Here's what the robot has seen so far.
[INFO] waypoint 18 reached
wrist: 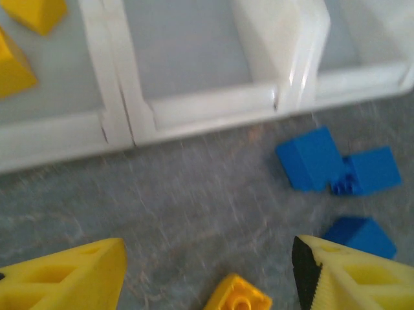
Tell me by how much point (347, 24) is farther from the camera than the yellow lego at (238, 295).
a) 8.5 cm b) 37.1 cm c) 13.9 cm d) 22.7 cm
a
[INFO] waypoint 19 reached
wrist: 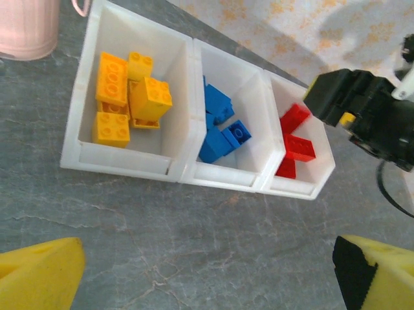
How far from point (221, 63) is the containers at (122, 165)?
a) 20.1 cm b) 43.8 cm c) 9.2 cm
a
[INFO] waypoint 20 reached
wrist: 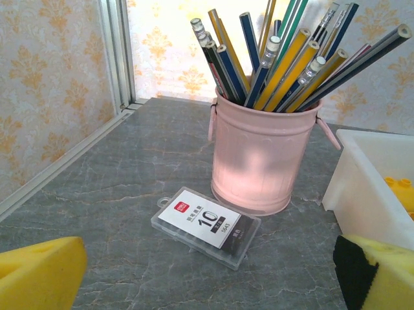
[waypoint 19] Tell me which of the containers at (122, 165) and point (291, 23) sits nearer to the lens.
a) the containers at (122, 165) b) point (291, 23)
a
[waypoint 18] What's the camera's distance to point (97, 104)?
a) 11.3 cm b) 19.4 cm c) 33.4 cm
b
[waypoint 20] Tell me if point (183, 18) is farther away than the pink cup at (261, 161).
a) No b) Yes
b
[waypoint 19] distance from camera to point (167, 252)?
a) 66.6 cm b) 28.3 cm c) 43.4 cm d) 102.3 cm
b
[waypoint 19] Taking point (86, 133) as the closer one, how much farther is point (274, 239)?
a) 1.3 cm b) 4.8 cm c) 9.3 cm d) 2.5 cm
c
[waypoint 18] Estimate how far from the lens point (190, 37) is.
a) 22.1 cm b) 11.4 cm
a
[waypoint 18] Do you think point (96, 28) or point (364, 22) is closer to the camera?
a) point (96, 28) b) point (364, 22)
a
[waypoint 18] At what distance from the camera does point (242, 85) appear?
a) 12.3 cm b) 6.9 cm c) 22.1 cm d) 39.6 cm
c
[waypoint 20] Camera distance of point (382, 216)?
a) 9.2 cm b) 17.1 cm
b
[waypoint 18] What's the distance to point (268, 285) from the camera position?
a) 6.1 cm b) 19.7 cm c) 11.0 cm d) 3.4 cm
b
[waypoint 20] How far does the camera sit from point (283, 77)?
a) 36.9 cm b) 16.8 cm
b
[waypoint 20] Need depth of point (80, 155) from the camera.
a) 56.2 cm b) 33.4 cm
b
